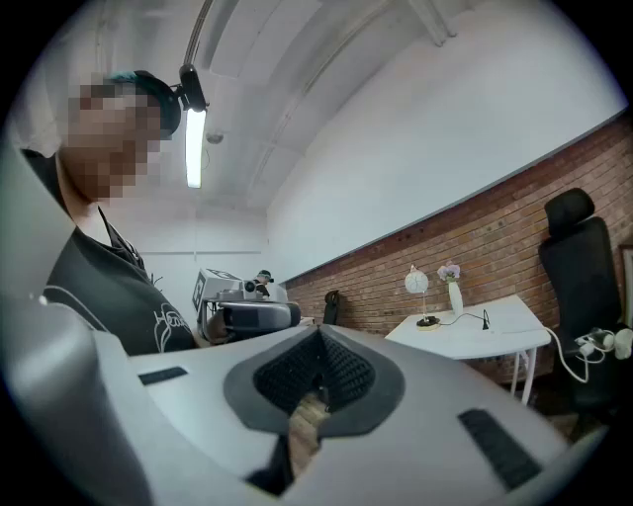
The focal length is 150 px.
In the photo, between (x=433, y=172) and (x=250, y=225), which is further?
(x=250, y=225)

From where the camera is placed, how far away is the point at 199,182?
1.72 metres

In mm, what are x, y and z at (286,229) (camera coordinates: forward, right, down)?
(2479, -530, -392)

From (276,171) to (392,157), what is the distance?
194.6 cm

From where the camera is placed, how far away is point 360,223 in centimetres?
129.6

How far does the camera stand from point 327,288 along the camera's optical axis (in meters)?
1.88

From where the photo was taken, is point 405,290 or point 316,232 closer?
point 405,290

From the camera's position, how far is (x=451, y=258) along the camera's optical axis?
0.83 metres

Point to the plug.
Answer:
(486, 323)

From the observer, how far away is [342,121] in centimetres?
139.1

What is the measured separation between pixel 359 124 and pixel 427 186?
1.01 m

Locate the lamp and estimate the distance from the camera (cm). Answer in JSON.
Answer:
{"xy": [417, 282], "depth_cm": 70.9}

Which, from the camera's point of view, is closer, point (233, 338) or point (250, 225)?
point (233, 338)

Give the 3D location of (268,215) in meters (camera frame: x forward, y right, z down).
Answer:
(3.201, -1.100, -0.829)

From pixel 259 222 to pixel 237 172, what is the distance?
1.23 meters

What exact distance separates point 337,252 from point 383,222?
1.866 ft

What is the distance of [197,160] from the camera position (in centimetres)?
138.0

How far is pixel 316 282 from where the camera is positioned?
208.1 centimetres

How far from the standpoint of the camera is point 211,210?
256.3cm
